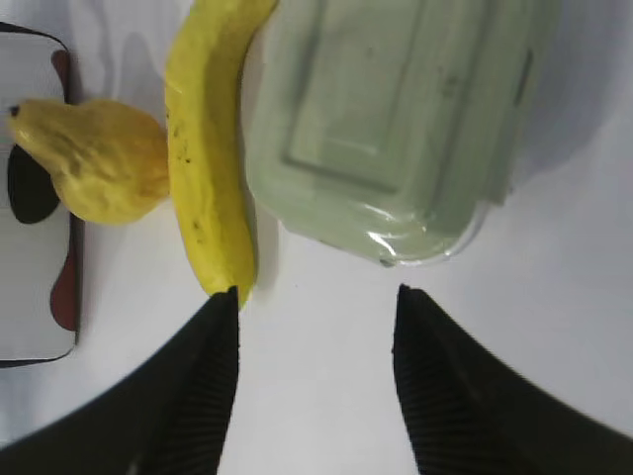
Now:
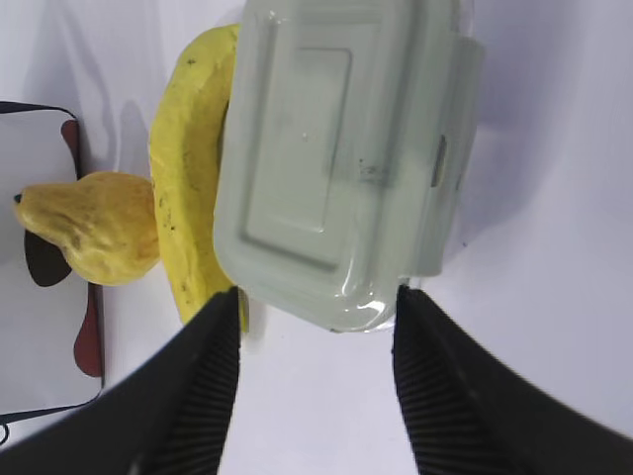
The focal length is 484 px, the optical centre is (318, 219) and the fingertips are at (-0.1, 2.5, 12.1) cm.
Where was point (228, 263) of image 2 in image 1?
[263, 189]
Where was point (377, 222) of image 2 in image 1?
[452, 139]
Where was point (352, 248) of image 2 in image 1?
[420, 169]
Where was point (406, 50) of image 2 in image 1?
out of view
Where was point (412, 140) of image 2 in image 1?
[500, 52]
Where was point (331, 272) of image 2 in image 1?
[391, 195]
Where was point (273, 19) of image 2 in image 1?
out of view
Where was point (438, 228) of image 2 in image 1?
[511, 153]
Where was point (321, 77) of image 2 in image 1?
out of view
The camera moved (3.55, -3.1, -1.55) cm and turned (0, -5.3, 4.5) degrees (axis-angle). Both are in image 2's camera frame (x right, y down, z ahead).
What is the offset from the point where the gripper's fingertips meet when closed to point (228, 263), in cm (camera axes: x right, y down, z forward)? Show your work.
Same point in image 1: (263, 189)
Lens distortion: small
With the camera's turn undone = (263, 189) rotated by (0, 5.3, -4.5) degrees = (306, 192)
Disparity in x = 306 - 228 = 78 px
Pixels from centre = 306 - 318 = -12 px
Depth = (focal length * move right - pixels from centre * move ahead) / disparity = (484 * 3.55 - (-12) * (-1.55)) / 78 = (1718.2 - 18.6) / 78 = 1699.6 / 78 = 21.8 cm
Right of the camera = (x - centre x) * depth / focal length = (228 - 318) * 21.8 / 484 = -4.1 cm
Down from the camera = (y - centre y) * depth / focal length = (263 - 219) * 21.8 / 484 = 2.0 cm
From the fingertips = (right, down, depth) - fingertips = (-4.1, 2.0, 21.8) - (-0.1, 2.5, 12.1) = (-4.0, -0.5, 9.7) cm
Between the fingers? no
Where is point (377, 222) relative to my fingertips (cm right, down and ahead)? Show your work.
Same point in image 1: (452, 139)
Lens distortion: small
With the camera's turn undone = (452, 139) rotated by (0, 5.3, -4.5) degrees = (495, 124)
Disparity in x = 495 - 377 = 118 px
Pixels from centre = 495 - 318 = 177 px
Depth = (focal length * move right - pixels from centre * move ahead) / disparity = (484 * 3.55 - 177 * (-1.55)) / 118 = (1718.2 - (-274.35)) / 118 = 1992.55 / 118 = 16.9 cm
Right of the camera = (x - centre x) * depth / focal length = (377 - 318) * 16.9 / 484 = 2.1 cm
Down from the camera = (y - centre y) * depth / focal length = (222 - 219) * 16.9 / 484 = 0.1 cm
From the fingertips = (right, down, depth) - fingertips = (2.1, 0.1, 16.9) - (-0.1, 2.5, 12.1) = (2.2, -2.4, 4.8) cm
Between the fingers? no
